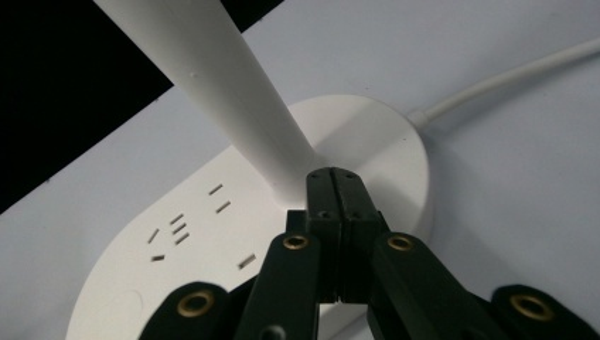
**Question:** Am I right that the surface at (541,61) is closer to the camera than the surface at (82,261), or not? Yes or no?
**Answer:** Yes

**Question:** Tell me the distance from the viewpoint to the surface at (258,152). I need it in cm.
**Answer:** Close to 10.2 cm.

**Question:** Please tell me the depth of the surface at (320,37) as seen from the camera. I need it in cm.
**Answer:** 24.8 cm, roughly.

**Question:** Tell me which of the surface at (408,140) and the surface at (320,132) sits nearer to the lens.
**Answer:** The surface at (408,140), it seems.

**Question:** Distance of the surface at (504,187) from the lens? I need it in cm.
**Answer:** I'd say 13.1 cm.

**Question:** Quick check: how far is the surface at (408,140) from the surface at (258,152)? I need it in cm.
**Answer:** Around 6.3 cm, point to point.

